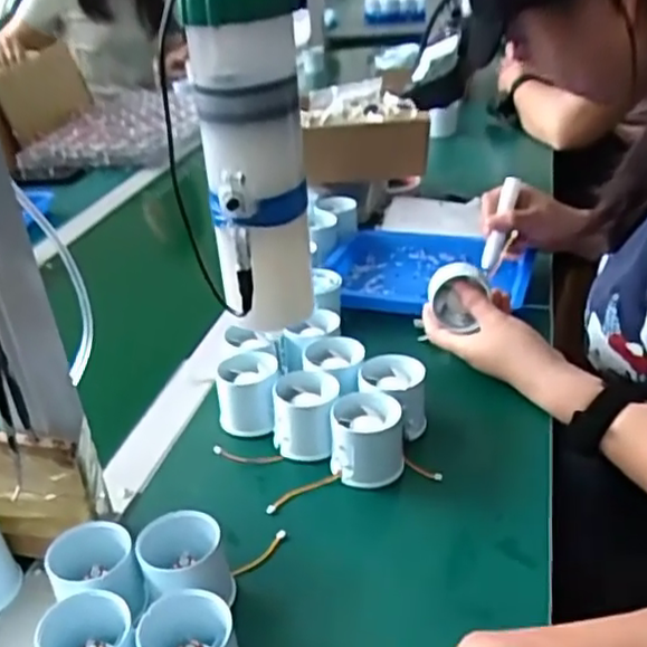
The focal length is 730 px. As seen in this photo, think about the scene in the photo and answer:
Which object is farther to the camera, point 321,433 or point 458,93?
point 458,93

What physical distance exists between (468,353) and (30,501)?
15.10 inches

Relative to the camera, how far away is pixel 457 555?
0.48 m

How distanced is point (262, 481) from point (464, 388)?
20.3 cm

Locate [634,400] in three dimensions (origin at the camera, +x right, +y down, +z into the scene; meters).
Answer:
(0.237, 0.060, 0.573)

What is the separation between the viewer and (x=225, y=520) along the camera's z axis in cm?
50.9

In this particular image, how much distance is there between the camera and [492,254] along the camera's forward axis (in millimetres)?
804

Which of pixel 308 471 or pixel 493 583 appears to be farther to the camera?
pixel 308 471

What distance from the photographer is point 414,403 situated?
22.50 inches

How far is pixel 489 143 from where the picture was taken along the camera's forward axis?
1426 millimetres

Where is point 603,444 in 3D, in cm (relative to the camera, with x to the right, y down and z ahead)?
(21.6, 9.4, 57.6)

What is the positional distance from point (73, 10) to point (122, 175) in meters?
1.11

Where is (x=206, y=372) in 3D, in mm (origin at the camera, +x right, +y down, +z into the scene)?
(-113, 47, 697)

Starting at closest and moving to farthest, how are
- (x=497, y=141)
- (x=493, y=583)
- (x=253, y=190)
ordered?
(x=253, y=190) < (x=493, y=583) < (x=497, y=141)

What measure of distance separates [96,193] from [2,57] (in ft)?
3.29

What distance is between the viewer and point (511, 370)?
624mm

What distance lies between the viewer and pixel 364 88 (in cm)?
106.2

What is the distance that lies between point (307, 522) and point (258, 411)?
117 millimetres

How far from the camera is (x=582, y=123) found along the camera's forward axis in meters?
1.24

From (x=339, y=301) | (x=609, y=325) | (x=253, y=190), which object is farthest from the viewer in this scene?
(x=339, y=301)

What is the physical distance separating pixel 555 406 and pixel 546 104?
0.92m

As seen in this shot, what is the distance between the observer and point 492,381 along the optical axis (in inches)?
25.42

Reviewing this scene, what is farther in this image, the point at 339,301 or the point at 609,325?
the point at 339,301
